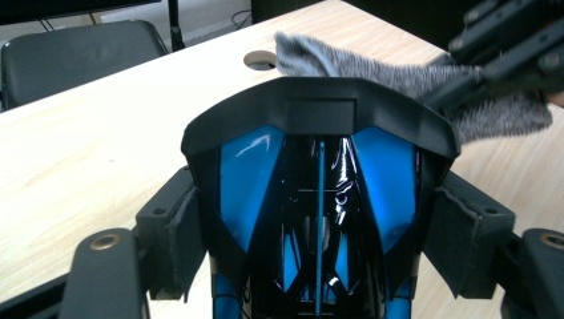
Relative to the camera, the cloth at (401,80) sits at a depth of 165 millimeters.
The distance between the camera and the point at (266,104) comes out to 70 millimeters.
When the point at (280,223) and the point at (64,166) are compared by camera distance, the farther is the point at (64,166).
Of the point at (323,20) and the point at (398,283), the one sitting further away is the point at (323,20).
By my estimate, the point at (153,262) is 62 millimeters from the camera.
